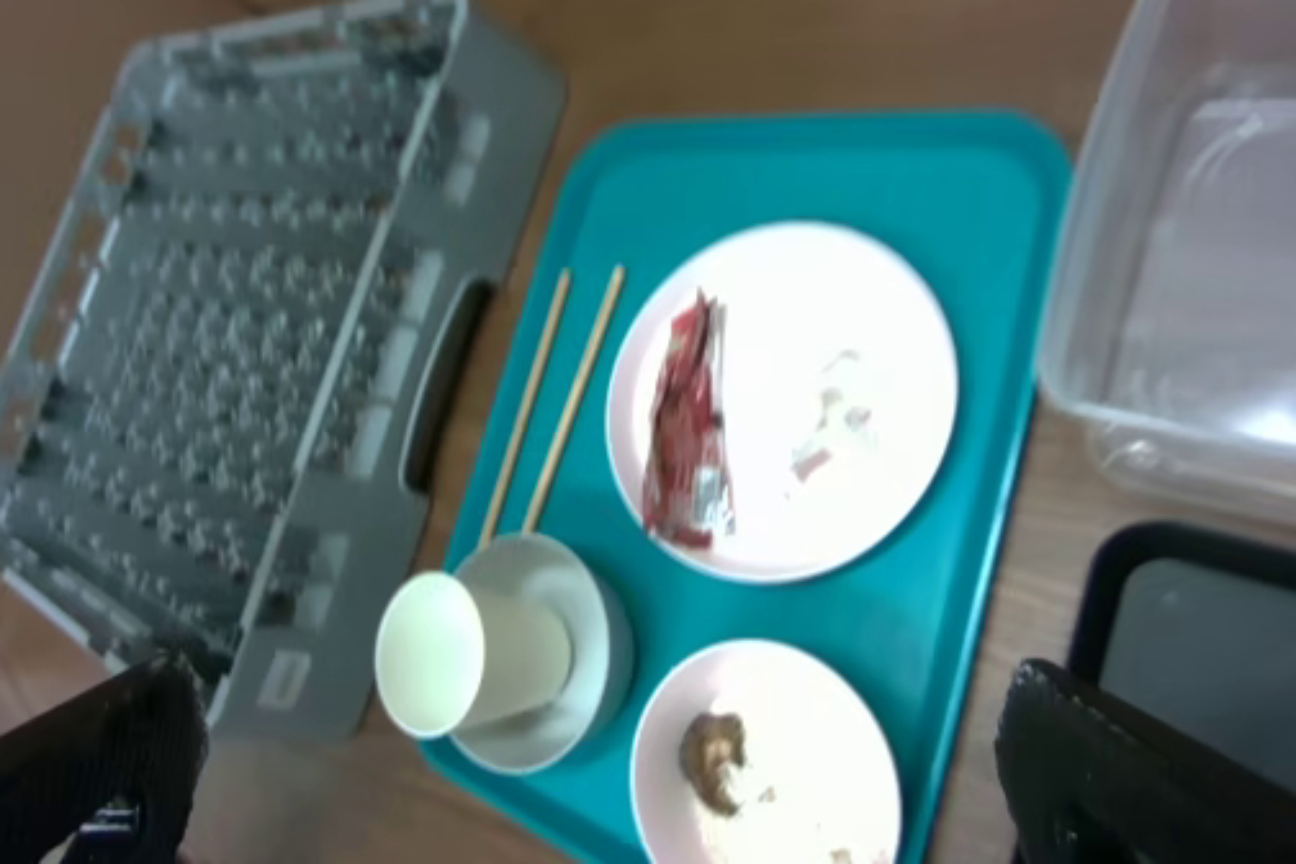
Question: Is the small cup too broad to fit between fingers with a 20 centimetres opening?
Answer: no

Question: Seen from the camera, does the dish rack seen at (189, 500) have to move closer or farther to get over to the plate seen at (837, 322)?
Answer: closer

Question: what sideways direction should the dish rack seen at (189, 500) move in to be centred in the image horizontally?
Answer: right

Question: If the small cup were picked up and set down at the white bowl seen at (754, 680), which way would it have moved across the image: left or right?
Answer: right

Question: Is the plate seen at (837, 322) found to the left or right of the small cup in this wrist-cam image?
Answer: right

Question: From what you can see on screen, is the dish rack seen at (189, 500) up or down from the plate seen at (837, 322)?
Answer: down

